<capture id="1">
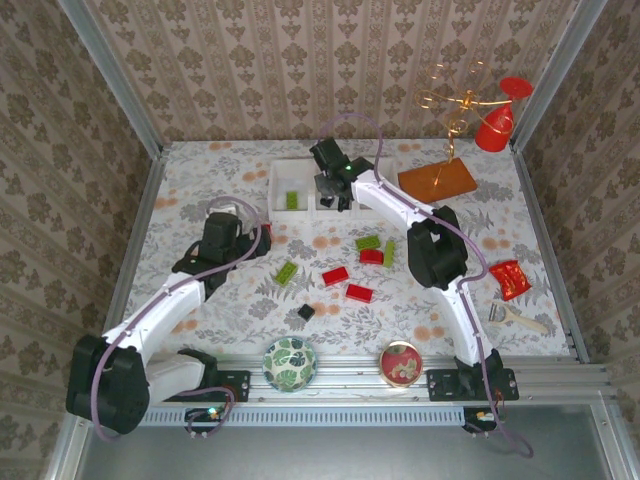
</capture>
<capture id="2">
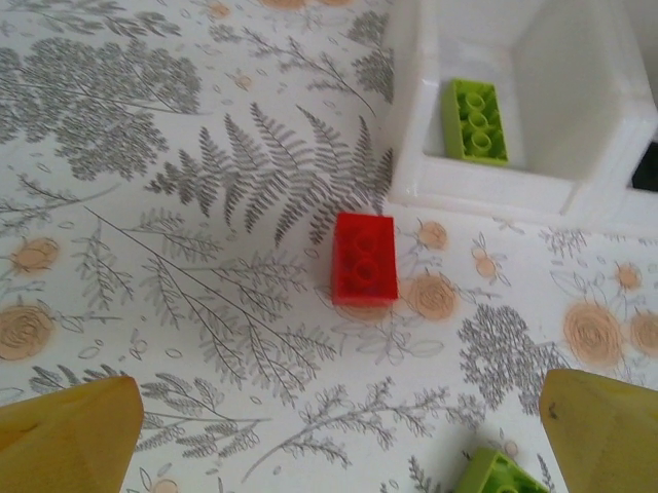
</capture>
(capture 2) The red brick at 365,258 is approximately 1.3 inches in width.
